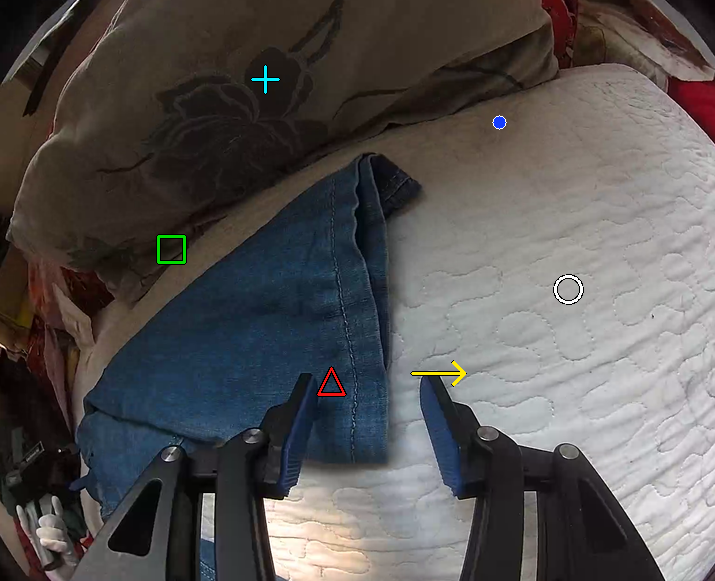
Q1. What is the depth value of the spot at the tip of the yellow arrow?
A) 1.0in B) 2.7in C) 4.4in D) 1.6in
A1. C

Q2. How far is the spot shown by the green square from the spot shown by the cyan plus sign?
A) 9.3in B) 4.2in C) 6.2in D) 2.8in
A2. A

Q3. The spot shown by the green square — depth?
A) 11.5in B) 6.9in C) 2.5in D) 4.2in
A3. A

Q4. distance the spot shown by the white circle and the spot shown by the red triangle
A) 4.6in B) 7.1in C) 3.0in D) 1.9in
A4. A

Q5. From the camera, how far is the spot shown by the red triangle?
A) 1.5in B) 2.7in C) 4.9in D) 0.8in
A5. C

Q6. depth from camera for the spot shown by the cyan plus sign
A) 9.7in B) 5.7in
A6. B

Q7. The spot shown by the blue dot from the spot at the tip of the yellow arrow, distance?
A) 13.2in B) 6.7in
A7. B

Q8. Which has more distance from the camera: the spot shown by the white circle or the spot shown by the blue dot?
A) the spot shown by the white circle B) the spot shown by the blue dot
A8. B

